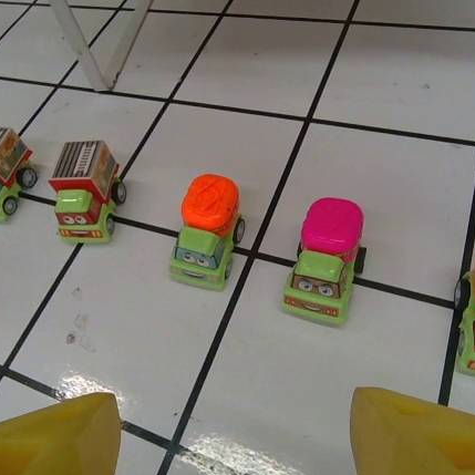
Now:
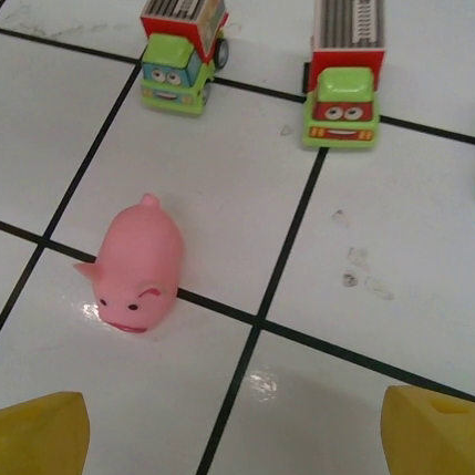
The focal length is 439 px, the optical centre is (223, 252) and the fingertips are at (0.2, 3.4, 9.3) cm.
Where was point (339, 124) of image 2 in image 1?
[75, 227]
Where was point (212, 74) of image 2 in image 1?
[16, 192]
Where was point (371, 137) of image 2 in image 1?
[102, 235]
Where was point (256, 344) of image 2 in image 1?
out of view
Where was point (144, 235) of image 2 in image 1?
out of view
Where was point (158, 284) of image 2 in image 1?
out of view
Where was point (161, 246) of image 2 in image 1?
out of view
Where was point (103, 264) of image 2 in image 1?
out of view
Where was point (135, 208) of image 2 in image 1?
out of view
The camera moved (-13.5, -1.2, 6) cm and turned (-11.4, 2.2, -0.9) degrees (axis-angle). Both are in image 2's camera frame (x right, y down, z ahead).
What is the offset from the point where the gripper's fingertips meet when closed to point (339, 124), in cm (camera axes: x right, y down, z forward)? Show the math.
In image 1: (75, 227)
Lens distortion: small
Corrected for the turn = (75, 227) rotated by (11.4, -2.2, 0.9) degrees = (52, 134)
Shift in x = 52 - 339 = -287 px
Pixels from centre = 52 - 223 = -171 px
Depth = (focal length × move right - pixels from centre × move ahead) / shift = (439 × (-13.5) - (-171) × 6) / (-287) = (-5926.5 - (-1026)) / (-287) = -4900.5 / (-287) = 17.1 cm
Right of the camera = (x - centre x) × depth / focal length = (339 - 223) × 17.1 / 439 = 4.5 cm
Down from the camera = (y - centre y) × depth / focal length = (124 - 252) × 17.1 / 439 = -5.0 cm
Offset = (right, down, depth) - fingertips = (4.5, -5.0, 17.1) - (0.2, 3.4, 9.3) = (4.3, -8.4, 7.8) cm
Between the fingers? no
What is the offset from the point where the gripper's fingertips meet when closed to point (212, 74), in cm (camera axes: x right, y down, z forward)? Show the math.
In image 1: (16, 192)
Lens distortion: small
Corrected for the turn = (16, 192) rotated by (11.4, -2.2, 0.9) degrees = (-14, 93)
Shift in x = -14 - 212 = -226 px
Pixels from centre = -14 - 223 = -237 px
Depth = (focal length × move right - pixels from centre × move ahead) / shift = (439 × (-13.5) - (-237) × 6) / (-226) = (-5926.5 - (-1422)) / (-226) = -4504.5 / (-226) = 19.9 cm
Right of the camera = (x - centre x) × depth / focal length = (212 - 223) × 19.9 / 439 = -0.5 cm
Down from the camera = (y - centre y) × depth / focal length = (74 - 252) × 19.9 / 439 = -8.1 cm
Offset = (right, down, depth) - fingertips = (-0.5, -8.1, 19.9) - (0.2, 3.4, 9.3) = (-0.7, -11.5, 10.6) cm
Between the fingers? no
